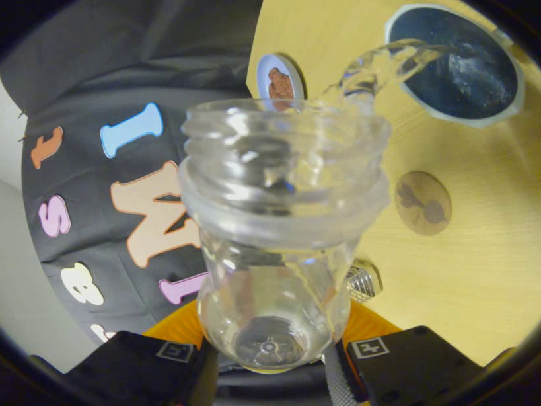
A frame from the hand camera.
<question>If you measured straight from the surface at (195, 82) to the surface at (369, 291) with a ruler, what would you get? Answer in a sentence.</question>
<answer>The vector from the surface at (195, 82) to the surface at (369, 291) has a length of 960mm.</answer>
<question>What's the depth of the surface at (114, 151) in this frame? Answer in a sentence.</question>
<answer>The surface at (114, 151) appears at a camera distance of 685mm.</answer>
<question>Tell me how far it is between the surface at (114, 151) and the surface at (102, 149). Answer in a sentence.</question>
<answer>The surface at (114, 151) and the surface at (102, 149) are 80mm apart.</answer>
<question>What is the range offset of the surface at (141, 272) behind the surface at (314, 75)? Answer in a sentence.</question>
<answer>How much farther the surface at (141, 272) is than the surface at (314, 75) from the camera: 395mm.</answer>
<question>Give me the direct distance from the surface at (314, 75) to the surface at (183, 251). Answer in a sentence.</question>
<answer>The surface at (183, 251) lies at a distance from the surface at (314, 75) of about 720mm.</answer>
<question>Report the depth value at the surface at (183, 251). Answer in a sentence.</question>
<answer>The range from the camera to the surface at (183, 251) is 716mm.</answer>
